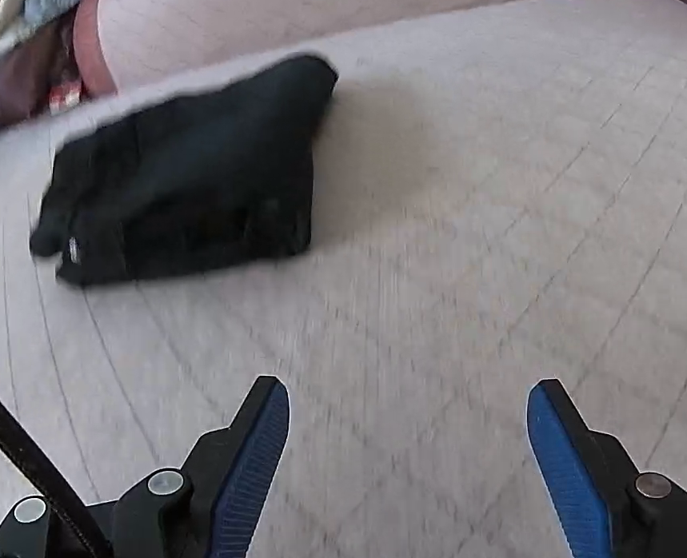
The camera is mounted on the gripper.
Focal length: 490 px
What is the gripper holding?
The gripper isn't holding anything; its jaws are open and empty.
Note to self: check how much farther pixel column 326, row 390 is from the camera than pixel column 442, row 523. I need it in centimetres. Number only.
5.3
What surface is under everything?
A pale quilted fabric surface
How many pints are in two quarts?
Four pints
Find the distance between the folded pants located at column 189, row 179 and the camera. I need it in centimetres. Number only.
24.7
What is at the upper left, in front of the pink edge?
A folded black garment
